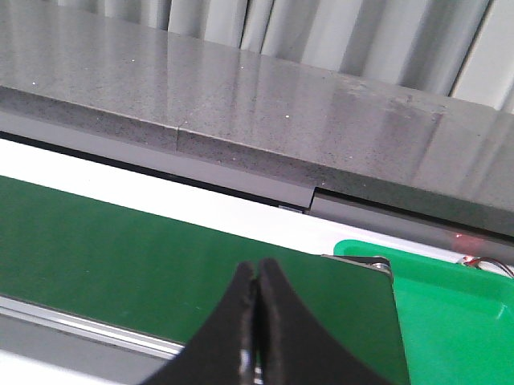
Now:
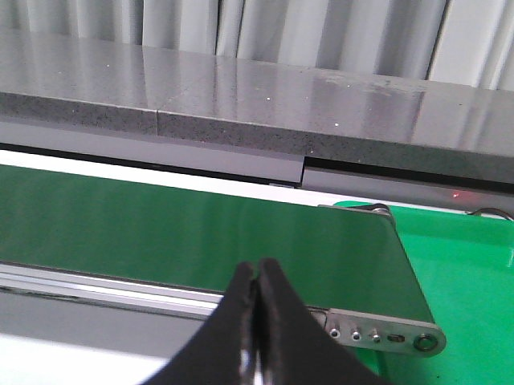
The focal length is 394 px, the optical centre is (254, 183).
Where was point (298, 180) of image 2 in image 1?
[307, 206]
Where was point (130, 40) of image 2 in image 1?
[156, 23]
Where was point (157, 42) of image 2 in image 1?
[183, 27]
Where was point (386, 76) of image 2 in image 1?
[409, 89]
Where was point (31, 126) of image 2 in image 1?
[56, 127]
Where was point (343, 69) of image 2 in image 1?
[367, 75]
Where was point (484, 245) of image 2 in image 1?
[477, 297]
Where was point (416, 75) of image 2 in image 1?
[441, 88]
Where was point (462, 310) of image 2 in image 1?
[444, 369]
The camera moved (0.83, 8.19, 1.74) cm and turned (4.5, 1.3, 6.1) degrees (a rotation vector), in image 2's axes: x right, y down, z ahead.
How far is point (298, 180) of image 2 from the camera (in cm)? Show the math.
Same point in image 1: (307, 206)
Lens distortion: small
Corrected for the turn = (307, 206) rotated by (-4.5, -1.3, -6.1) degrees = (302, 232)
Parallax in y = 232 - 180 = 52 px
Pixels from centre = 232 - 183 = 49 px
Depth = (focal length · move down - pixels from centre · move ahead) / parallax = (394 · 8.19 - 49 · 1.74) / 52 = (3226.86 - 85.26) / 52 = 3141.6 / 52 = 60.4 cm
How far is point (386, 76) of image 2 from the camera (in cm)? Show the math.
Same point in image 1: (409, 89)
Lens distortion: small
Corrected for the turn = (409, 89) rotated by (-4.5, -1.3, -6.1) degrees = (387, 107)
Parallax in y = 107 - 76 = 31 px
Pixels from centre = 107 - 183 = -76 px
Depth = (focal length · move down - pixels from centre · move ahead) / parallax = (394 · 8.19 - (-76) · 1.74) / 31 = (3226.86 - (-132.24)) / 31 = 3359.1 / 31 = 108.4 cm
